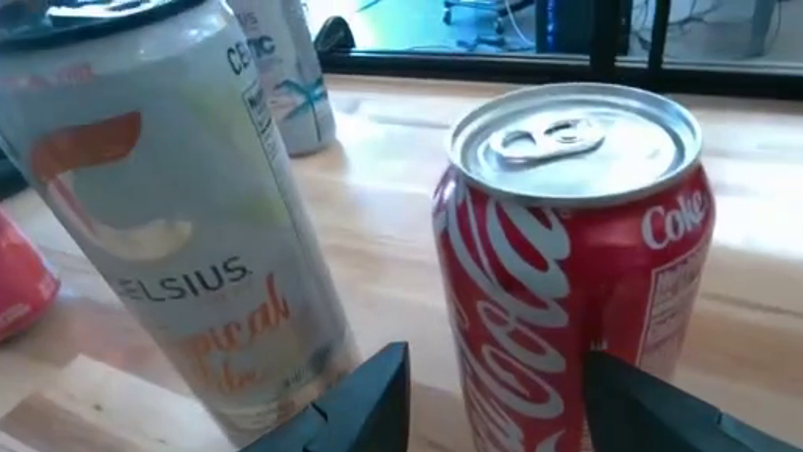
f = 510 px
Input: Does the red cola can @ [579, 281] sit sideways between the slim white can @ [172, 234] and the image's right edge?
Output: yes
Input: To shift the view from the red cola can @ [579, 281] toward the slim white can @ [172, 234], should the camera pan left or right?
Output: left
